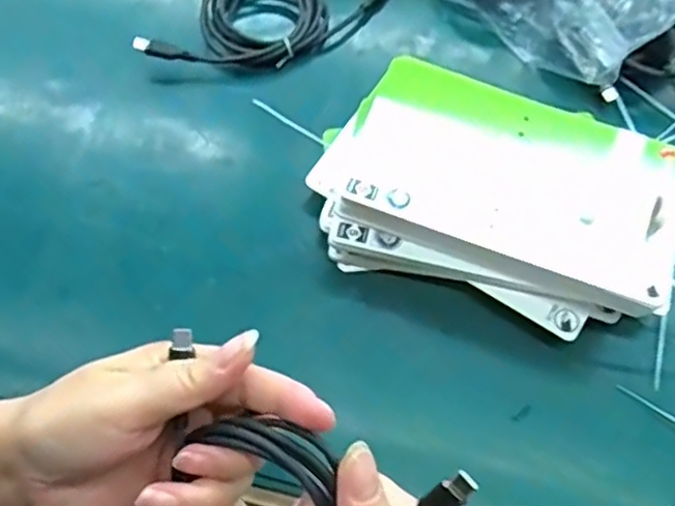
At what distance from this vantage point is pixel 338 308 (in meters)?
0.40

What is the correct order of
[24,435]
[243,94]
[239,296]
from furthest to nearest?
[243,94]
[239,296]
[24,435]

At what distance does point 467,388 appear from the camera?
0.39m

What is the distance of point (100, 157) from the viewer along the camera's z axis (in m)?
0.42

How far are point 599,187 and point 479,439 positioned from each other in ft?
0.51

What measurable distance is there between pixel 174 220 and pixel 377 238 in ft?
0.40

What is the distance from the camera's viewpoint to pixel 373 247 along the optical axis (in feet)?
1.27

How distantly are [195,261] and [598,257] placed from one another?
0.23 metres

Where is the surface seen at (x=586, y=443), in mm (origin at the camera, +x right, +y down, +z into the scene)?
(135, 104, 372)

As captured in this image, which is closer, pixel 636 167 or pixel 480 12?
pixel 636 167

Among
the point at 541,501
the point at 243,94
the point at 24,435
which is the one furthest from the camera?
the point at 243,94

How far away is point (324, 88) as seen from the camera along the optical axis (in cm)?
46.4

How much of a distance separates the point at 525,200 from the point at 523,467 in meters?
0.14

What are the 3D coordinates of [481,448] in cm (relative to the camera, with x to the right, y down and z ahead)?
(7.9, 10.8, 37.4)

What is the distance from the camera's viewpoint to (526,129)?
0.40 meters

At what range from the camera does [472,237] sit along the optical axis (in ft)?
1.22

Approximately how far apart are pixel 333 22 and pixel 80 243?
0.23 meters

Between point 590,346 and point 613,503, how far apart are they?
0.286ft

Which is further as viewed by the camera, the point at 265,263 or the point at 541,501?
the point at 265,263

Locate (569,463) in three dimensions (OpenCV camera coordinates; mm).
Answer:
(125, 113, 368)

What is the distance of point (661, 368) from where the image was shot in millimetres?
395

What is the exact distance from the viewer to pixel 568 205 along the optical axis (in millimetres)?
383
